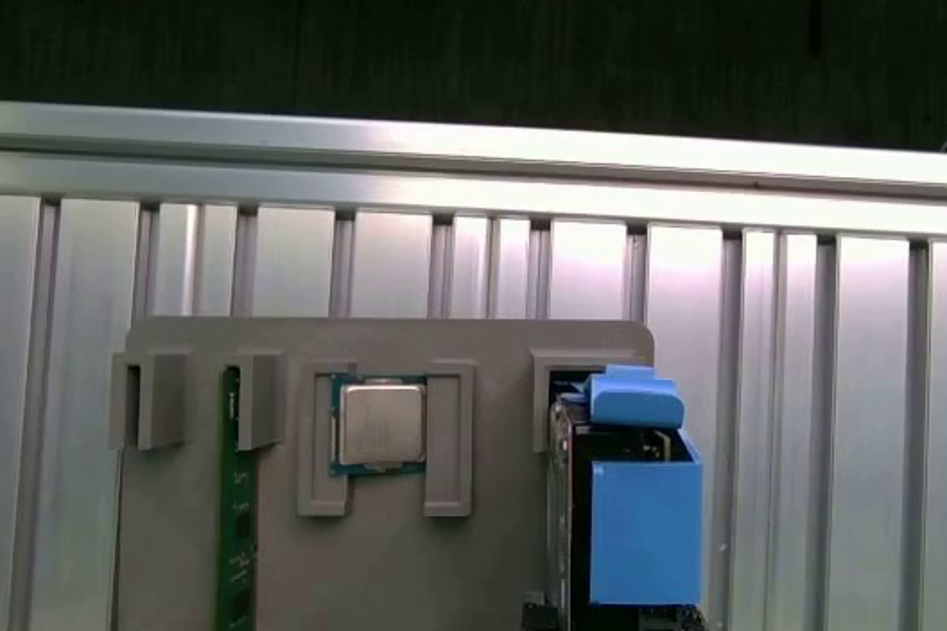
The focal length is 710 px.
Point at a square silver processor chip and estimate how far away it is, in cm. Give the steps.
Position in the image: (382, 414)
Opposite edges: (339, 423), (424, 423)
Size in pixels = 424 - 339 = 85 px
True size ~ 3.1 cm
Depth = focal length * true size / size in pixels = 710 * 3.1 / 85 = 25.9 cm
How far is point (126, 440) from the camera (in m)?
0.249
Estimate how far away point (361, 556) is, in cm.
27.3
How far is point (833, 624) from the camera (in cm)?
28.8
